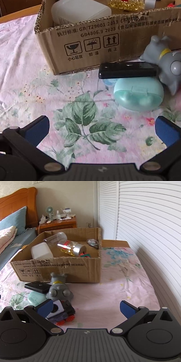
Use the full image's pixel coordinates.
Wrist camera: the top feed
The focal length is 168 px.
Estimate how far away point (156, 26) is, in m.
0.20
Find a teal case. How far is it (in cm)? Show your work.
Location: (138, 94)
Opposite edges: (114, 95), (164, 93)
Span in the image = √((164 − 114)² + (95 − 93)²) = 50 px
Actual span ≈ 5.8 cm
Distance = focal length × actual span ÷ span in the image = 168 × 5.8 ÷ 50 = 19.5 cm
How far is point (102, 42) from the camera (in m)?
0.21
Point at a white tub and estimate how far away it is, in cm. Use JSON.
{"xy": [79, 11], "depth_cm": 23.8}
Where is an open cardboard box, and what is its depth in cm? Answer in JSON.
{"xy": [127, 39], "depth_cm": 21.2}
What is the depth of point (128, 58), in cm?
23.8
